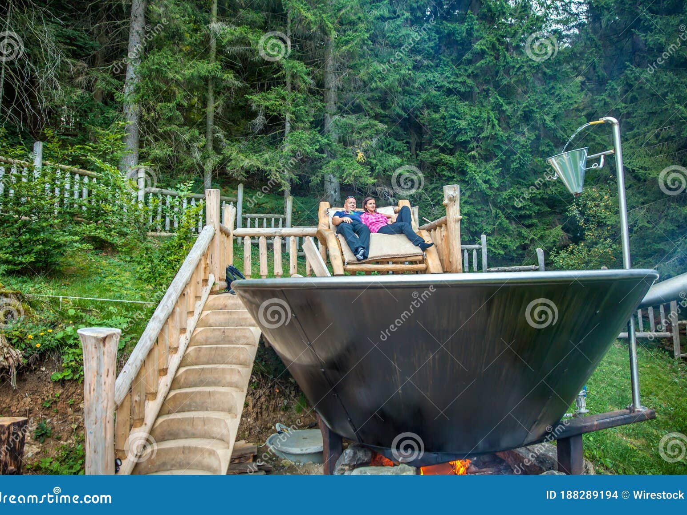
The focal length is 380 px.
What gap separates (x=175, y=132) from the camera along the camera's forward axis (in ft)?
26.0

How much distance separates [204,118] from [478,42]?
664 cm

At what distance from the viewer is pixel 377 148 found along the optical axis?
8.58 m

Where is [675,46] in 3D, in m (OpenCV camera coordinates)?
(5.98, -3.80, 6.87)

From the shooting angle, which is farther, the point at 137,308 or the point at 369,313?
the point at 137,308

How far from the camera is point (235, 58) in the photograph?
902 cm

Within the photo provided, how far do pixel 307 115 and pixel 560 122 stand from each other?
19.6 feet

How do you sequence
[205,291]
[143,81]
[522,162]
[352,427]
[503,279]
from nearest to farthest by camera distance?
[503,279]
[352,427]
[205,291]
[143,81]
[522,162]

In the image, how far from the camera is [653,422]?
11.8 feet

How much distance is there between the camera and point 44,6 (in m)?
7.24

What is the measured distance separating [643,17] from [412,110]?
4.99 meters

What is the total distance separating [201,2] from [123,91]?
9.22 feet

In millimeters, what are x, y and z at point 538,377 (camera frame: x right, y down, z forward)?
(761, 468, 1486)

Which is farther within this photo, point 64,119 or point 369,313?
point 64,119

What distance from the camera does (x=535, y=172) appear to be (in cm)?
903

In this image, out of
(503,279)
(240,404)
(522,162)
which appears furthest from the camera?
(522,162)

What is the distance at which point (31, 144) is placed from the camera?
7.77 meters

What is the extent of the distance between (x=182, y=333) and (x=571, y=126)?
9782 mm

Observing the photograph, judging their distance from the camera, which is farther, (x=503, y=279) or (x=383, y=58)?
(x=383, y=58)

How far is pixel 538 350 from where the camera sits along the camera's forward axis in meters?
1.41

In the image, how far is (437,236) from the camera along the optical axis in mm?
3794

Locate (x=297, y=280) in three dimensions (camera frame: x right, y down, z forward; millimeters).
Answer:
(-176, 87, 1454)

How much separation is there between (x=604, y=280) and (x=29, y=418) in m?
3.61
